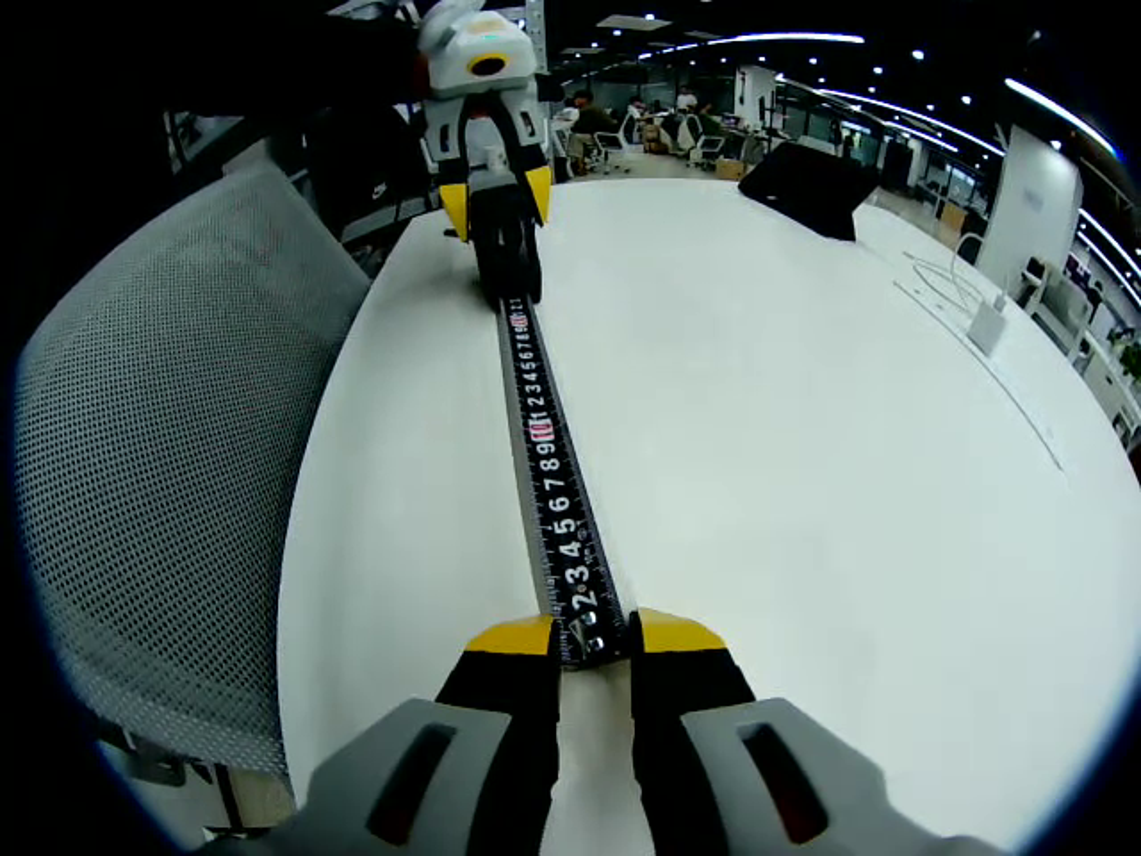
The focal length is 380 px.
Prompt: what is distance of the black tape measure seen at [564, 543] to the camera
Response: 13.8 cm

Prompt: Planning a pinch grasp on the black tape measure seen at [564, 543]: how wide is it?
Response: 2.7 cm

